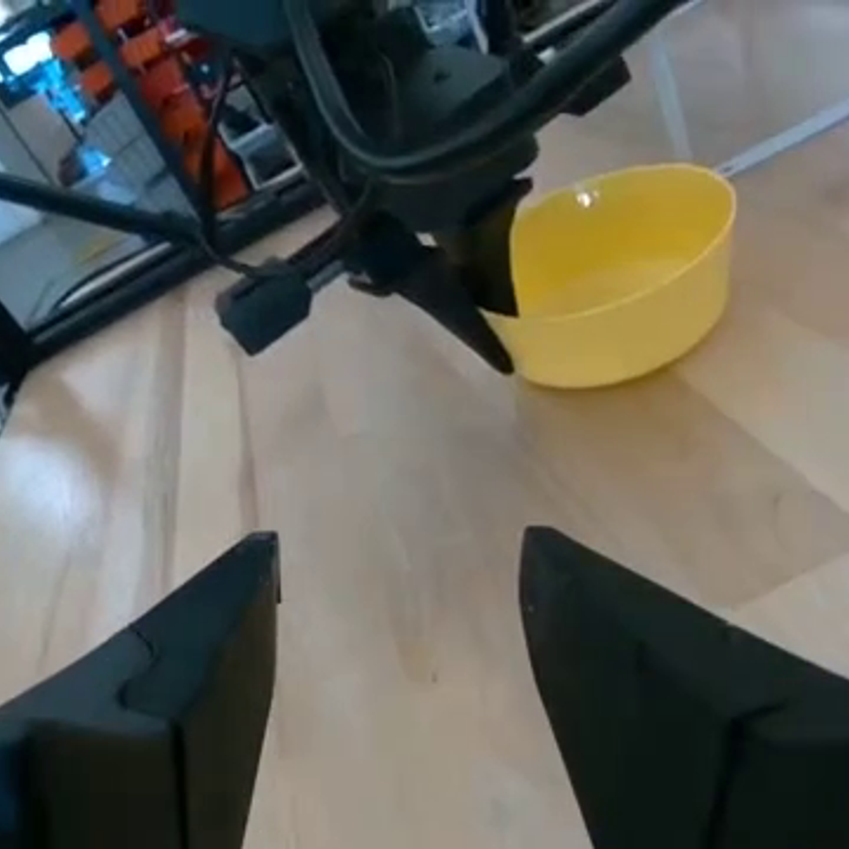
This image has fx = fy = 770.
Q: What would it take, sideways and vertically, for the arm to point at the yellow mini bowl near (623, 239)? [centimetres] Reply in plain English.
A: 13.0 cm to the right and 1.5 cm up should do it.
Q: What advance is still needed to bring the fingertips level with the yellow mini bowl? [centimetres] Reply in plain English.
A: Around 26.6 cm forward.
